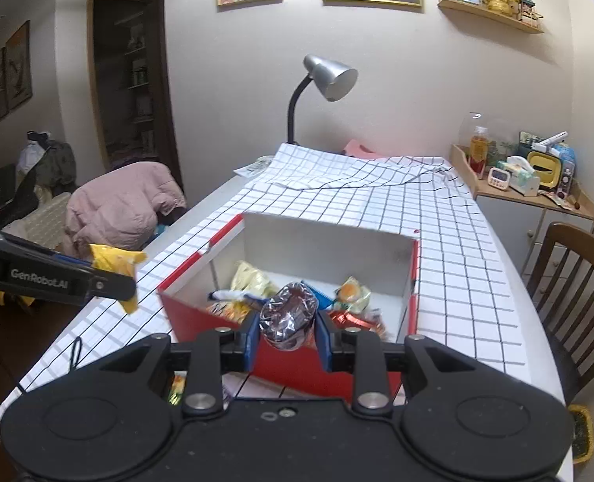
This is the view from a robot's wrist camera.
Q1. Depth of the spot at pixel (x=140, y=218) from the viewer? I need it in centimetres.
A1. It's about 97 cm away.

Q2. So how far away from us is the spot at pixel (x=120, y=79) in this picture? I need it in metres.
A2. 2.60 m.

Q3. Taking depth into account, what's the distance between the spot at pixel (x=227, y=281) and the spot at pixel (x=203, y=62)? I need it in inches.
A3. ~44 in

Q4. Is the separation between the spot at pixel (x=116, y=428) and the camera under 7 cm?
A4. yes

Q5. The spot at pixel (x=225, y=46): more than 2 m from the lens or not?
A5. no

